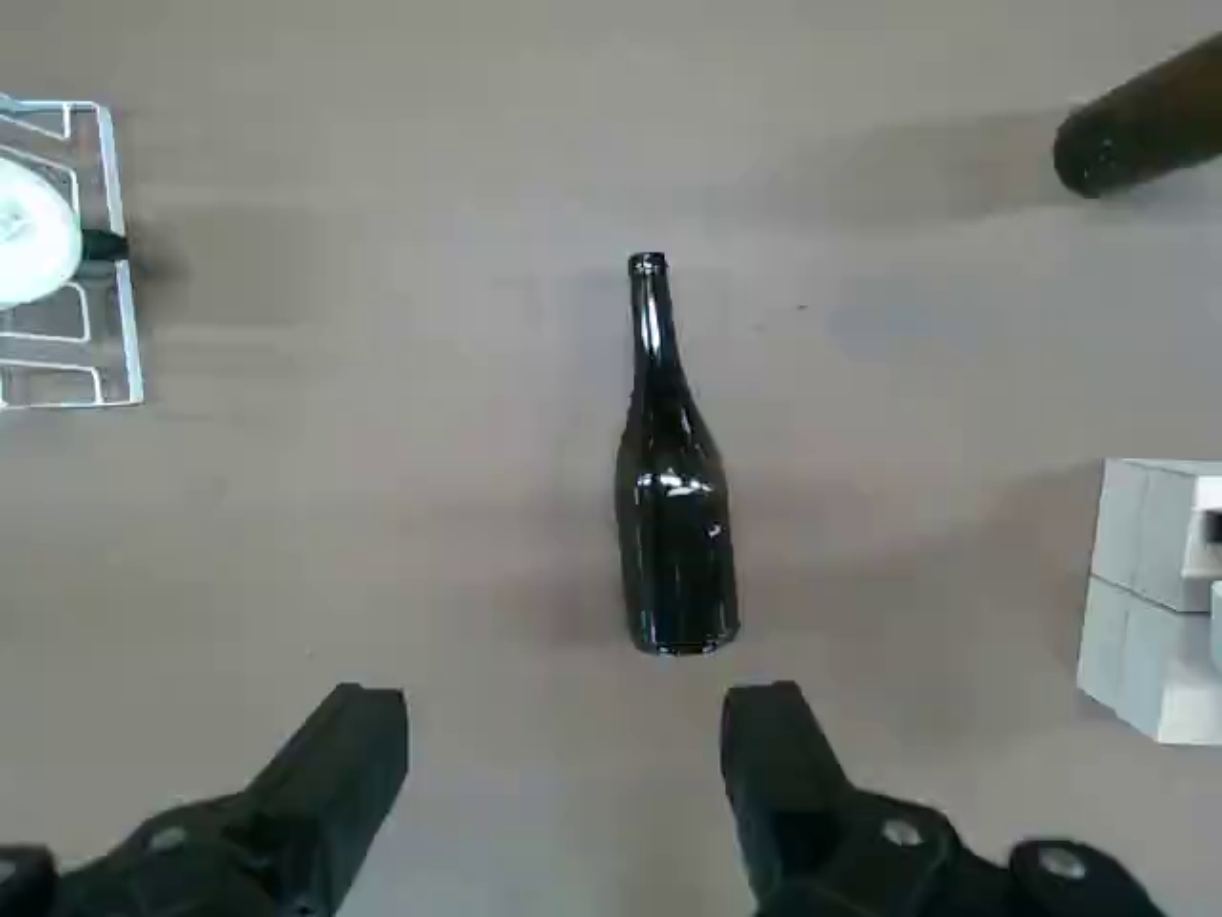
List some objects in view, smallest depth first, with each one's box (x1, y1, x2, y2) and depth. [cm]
dark glass bottle: [1054, 34, 1222, 197], 46.4 cm
white round object: [0, 157, 82, 309], 46.8 cm
white box: [1113, 596, 1222, 745], 52.8 cm
dark glass bottle: [615, 252, 741, 655], 52.9 cm
white wire rack: [0, 94, 145, 409], 58.3 cm
white box: [1077, 577, 1134, 709], 59.5 cm

